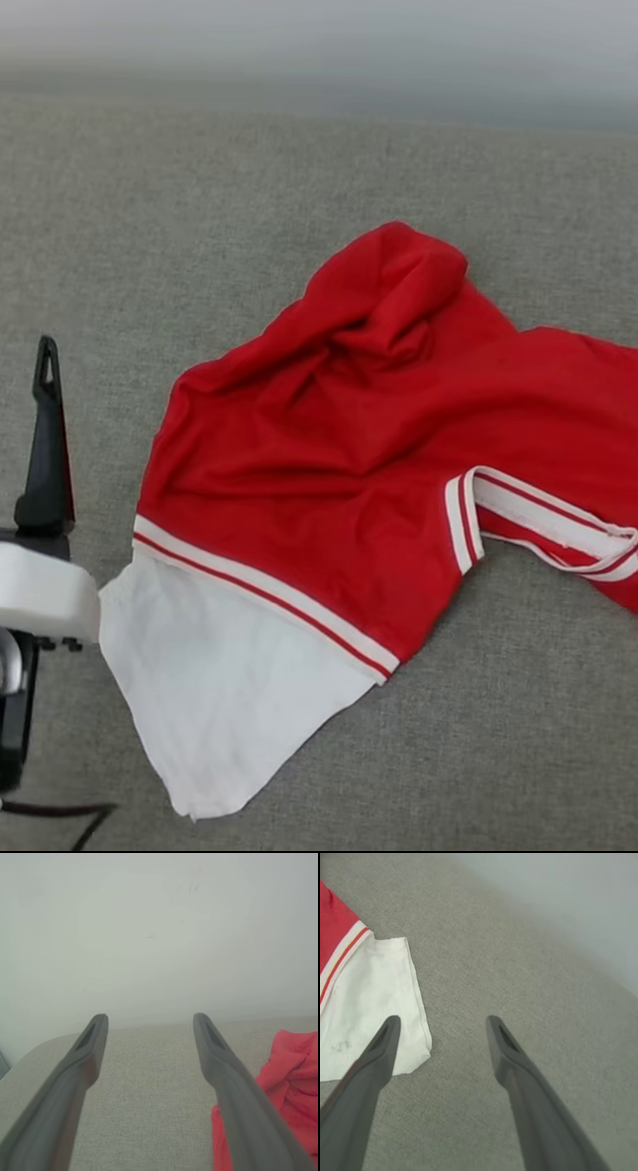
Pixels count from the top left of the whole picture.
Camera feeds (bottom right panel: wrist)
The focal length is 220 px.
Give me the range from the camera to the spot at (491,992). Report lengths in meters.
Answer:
0.251
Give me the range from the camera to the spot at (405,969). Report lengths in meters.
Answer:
0.212
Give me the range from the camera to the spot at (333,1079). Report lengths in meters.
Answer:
0.165
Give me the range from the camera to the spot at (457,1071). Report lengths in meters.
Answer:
0.210
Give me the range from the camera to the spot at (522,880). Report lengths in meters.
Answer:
0.430
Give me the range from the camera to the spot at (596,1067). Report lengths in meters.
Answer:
0.281
